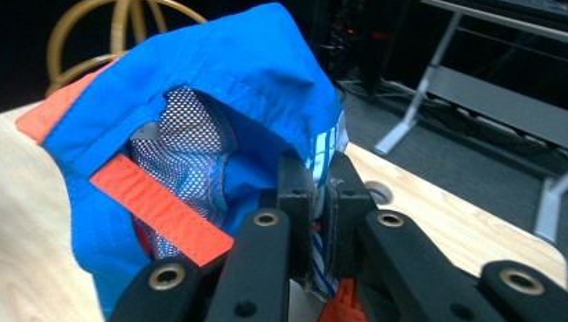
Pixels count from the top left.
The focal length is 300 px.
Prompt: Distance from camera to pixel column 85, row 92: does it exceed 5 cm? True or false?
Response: True

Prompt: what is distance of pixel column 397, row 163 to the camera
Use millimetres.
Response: 1505

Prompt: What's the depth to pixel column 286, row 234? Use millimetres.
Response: 65

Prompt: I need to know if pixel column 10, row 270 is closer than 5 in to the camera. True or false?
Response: False

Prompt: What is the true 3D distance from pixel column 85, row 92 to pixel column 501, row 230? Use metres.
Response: 0.523

